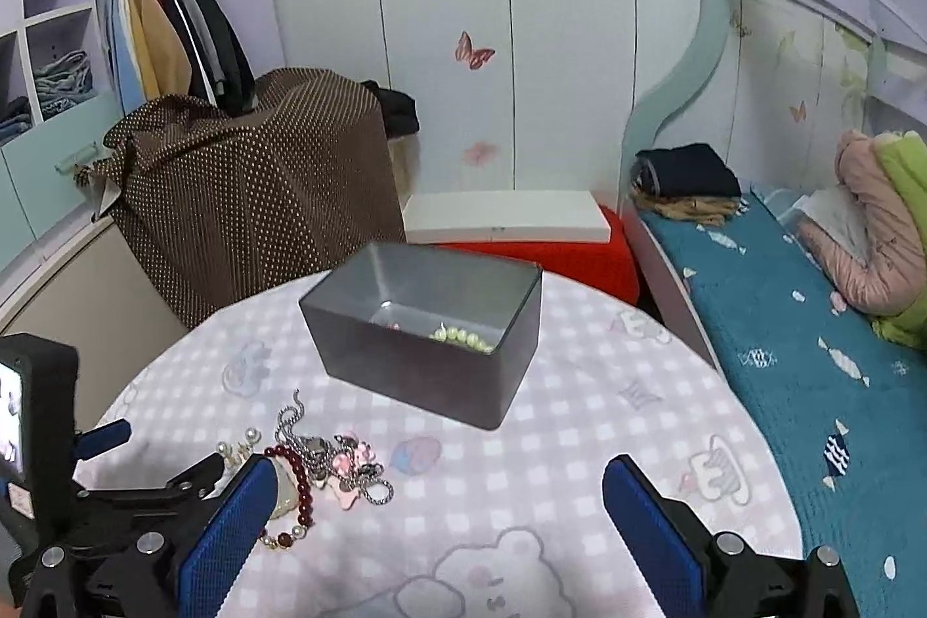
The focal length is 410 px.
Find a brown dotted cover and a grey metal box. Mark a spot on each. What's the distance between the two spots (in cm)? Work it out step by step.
Brown dotted cover: pixel (256, 180), depth: about 59.2 cm
Grey metal box: pixel (420, 345), depth: about 22.6 cm
Gap in the image plane: about 40.5 cm
Depth gap = 59.2 - 22.6 = 36.6 cm
Straight-line distance = sqrt(gap in the image plane^2 + depth gap^2) = sqrt(40.5^2 + 36.6^2) = 54.6 cm
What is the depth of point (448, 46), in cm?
100.7
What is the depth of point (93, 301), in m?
0.621
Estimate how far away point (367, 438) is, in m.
0.258
